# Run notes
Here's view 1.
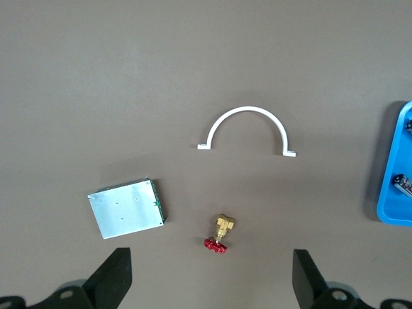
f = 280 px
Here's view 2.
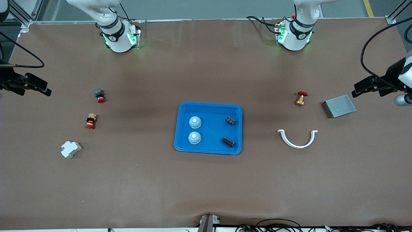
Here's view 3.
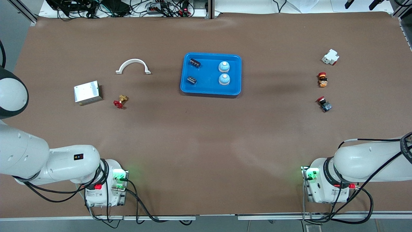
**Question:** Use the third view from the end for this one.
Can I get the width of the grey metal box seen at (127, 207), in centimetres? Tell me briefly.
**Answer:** In reality, the grey metal box seen at (127, 207) is 13.4 cm wide.

